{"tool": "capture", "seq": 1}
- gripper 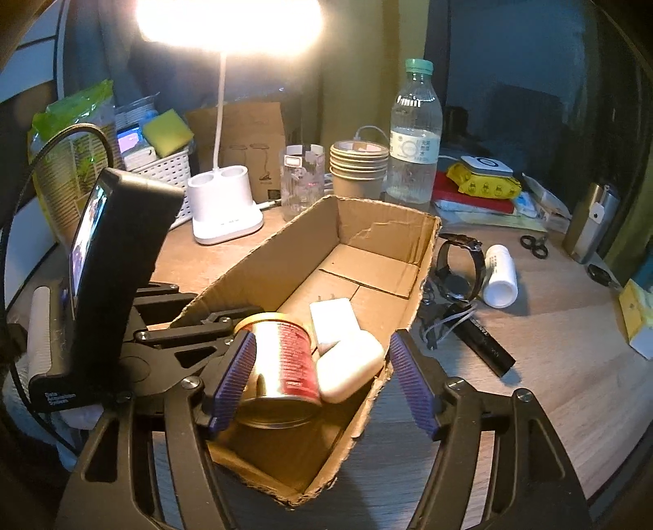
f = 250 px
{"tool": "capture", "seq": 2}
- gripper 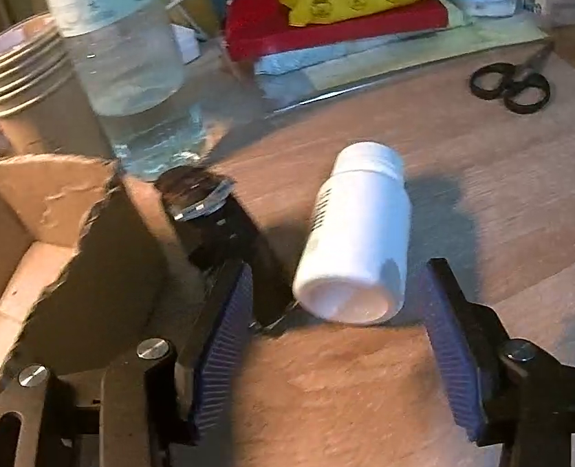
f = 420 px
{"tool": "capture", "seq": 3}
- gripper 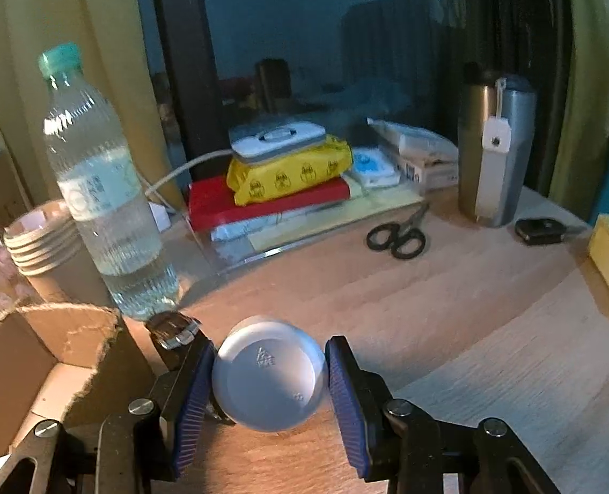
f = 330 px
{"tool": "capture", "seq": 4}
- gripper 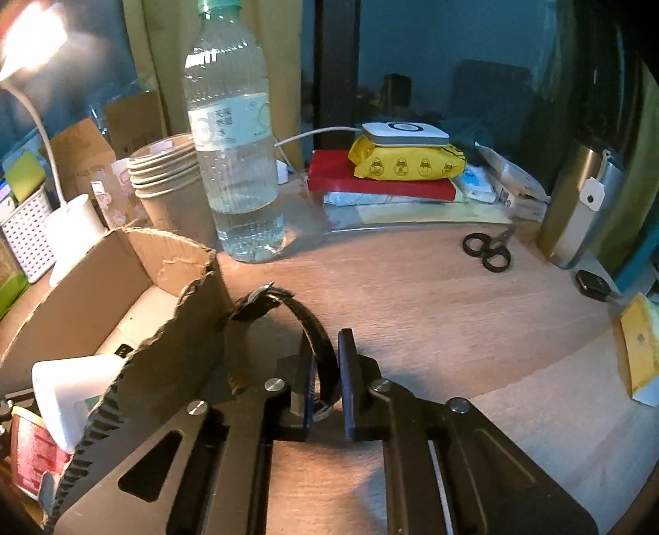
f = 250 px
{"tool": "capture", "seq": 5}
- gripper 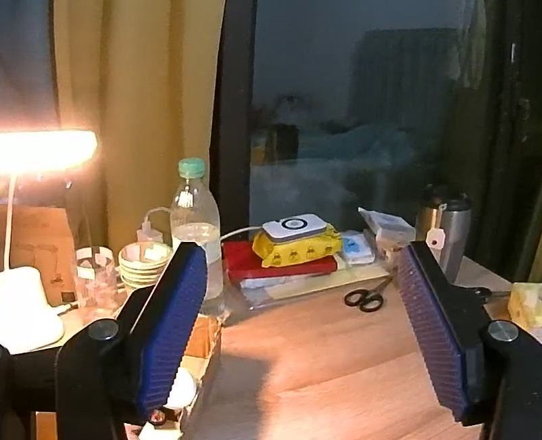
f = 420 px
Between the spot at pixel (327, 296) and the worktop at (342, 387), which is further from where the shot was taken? The spot at pixel (327, 296).
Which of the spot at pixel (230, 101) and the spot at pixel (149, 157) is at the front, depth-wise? The spot at pixel (149, 157).
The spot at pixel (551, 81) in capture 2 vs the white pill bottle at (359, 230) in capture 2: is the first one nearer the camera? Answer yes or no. No.
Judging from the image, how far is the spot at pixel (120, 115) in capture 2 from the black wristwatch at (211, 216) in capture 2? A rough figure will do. 12 centimeters.
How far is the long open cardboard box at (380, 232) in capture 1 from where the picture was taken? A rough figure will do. 28 centimeters.
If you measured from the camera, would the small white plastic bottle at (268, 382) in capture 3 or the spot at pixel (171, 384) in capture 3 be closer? The spot at pixel (171, 384) in capture 3.
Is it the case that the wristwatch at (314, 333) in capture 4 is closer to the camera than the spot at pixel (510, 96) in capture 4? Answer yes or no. Yes.
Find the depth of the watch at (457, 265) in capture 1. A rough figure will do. 29 centimeters.
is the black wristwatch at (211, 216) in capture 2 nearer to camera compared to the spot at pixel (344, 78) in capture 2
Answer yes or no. Yes.
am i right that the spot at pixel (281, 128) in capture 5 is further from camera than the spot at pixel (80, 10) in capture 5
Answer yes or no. Yes.
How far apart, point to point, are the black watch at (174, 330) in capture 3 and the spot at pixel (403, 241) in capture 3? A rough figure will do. 23 centimeters.
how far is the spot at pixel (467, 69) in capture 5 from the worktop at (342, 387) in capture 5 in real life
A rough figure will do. 98 centimeters.
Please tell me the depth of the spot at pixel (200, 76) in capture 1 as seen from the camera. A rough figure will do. 33 centimeters.
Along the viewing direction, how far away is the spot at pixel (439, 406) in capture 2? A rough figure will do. 15 centimeters.
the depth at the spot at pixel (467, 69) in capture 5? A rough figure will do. 105 centimeters.
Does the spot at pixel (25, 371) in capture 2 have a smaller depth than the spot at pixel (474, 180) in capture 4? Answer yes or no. Yes.
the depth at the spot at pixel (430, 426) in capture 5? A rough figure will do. 39 centimeters.
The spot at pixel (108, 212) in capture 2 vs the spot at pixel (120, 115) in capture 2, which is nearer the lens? The spot at pixel (108, 212) in capture 2.
